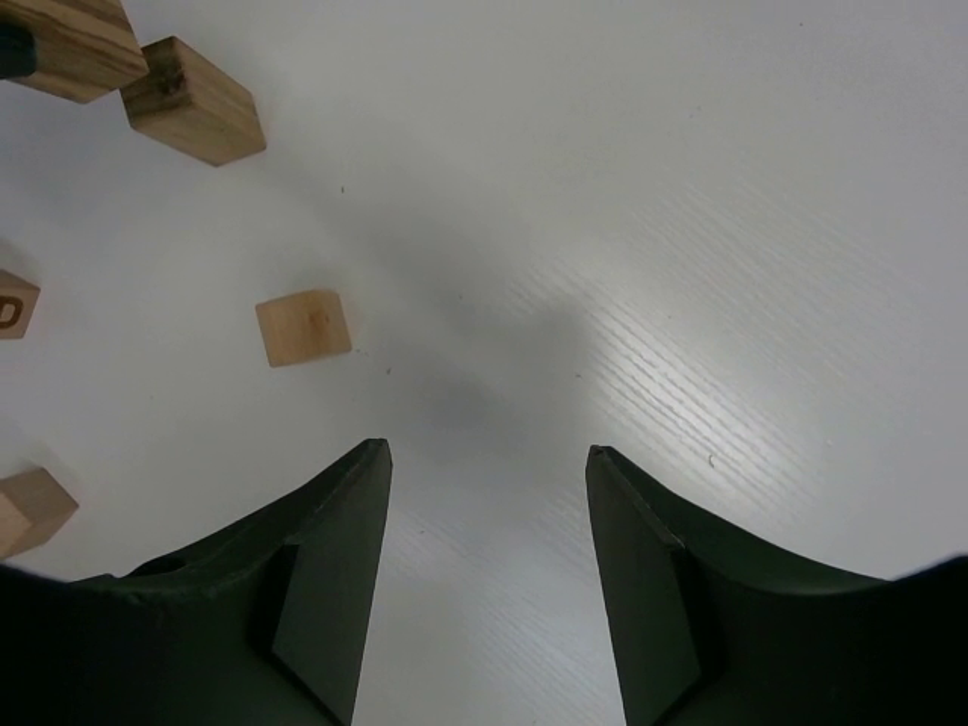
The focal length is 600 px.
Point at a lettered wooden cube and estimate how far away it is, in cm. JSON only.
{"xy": [35, 502], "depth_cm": 29.6}
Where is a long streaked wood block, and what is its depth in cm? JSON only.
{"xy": [88, 53], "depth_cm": 18.4}
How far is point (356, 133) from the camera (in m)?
0.285
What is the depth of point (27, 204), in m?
0.305
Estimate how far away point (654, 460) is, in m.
0.280
